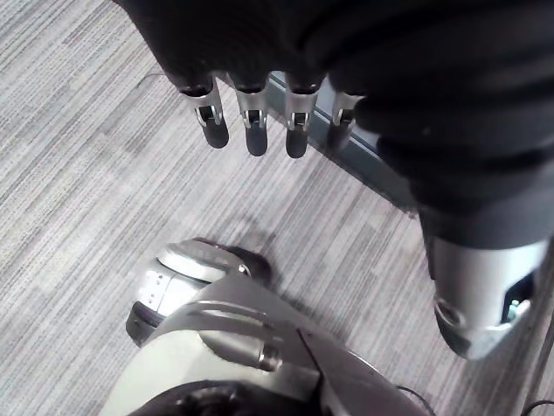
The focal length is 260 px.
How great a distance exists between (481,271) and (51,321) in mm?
684

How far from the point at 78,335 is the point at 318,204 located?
549 mm

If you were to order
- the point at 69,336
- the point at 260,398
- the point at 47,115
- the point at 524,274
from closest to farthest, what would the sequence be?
the point at 524,274, the point at 260,398, the point at 69,336, the point at 47,115

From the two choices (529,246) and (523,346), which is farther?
(523,346)

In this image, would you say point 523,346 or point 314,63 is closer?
point 314,63

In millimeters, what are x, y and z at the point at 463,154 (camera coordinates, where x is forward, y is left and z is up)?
(58, -41, 12)

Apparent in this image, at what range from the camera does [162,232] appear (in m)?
0.562

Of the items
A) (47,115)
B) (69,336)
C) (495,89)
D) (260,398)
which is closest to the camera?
(495,89)

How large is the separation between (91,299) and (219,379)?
0.543m

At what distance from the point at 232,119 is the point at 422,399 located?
75.2cm

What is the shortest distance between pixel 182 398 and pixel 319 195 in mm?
531

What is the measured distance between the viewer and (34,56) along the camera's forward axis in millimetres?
581

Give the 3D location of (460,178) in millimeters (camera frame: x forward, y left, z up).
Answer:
(61, -43, 7)

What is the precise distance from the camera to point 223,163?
23.54 inches

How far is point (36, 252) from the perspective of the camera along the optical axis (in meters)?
0.527

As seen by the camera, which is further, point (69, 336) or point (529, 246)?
point (69, 336)

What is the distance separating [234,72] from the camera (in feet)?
0.315

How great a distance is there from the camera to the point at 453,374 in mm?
578

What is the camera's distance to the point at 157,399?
112 mm

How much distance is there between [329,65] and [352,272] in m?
0.577

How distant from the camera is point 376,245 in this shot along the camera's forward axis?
0.607 m

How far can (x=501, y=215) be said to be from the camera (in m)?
0.062

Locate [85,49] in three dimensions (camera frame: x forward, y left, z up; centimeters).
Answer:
(59.8, 41.5, 34.4)
